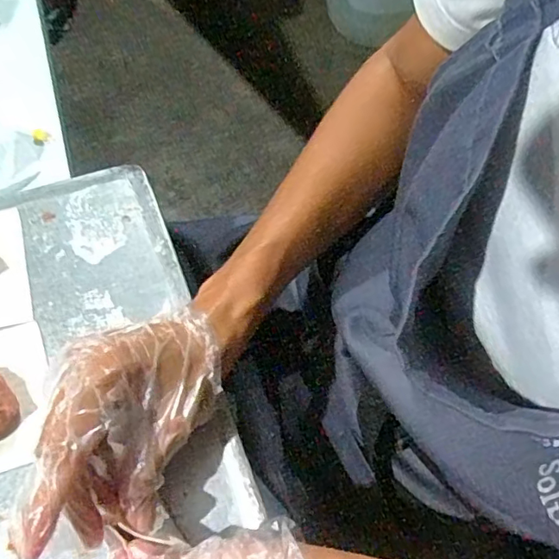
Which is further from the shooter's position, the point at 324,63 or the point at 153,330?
the point at 324,63

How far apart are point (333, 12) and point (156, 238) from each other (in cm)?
125.5

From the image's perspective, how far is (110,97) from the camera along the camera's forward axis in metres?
1.327

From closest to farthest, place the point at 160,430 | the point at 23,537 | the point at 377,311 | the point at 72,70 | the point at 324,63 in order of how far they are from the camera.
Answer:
the point at 23,537 < the point at 160,430 < the point at 377,311 < the point at 72,70 < the point at 324,63

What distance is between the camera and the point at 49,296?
1.085ft

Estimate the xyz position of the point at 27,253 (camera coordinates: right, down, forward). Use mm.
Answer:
(-169, -17, 343)

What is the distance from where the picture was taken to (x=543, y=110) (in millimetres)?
201

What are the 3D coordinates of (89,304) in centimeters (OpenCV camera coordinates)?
(-12.3, 1.6, 33.2)

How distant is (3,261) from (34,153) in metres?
0.093

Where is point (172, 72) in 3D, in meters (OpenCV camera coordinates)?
(-0.280, -0.527, 1.357)

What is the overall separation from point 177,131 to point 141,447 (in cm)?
116.4

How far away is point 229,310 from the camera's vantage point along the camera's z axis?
0.282 meters

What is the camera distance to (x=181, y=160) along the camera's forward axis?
128.1cm

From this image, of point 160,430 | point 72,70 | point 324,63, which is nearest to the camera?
point 160,430

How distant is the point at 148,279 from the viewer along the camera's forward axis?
341 millimetres

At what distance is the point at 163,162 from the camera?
1.256 m

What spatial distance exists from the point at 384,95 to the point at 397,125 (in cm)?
2.3

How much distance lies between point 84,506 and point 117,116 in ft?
3.841

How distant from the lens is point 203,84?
1381 millimetres

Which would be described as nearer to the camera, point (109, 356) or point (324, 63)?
point (109, 356)

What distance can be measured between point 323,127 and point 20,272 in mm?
218

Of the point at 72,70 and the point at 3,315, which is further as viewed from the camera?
the point at 72,70

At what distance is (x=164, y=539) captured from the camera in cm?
25.2
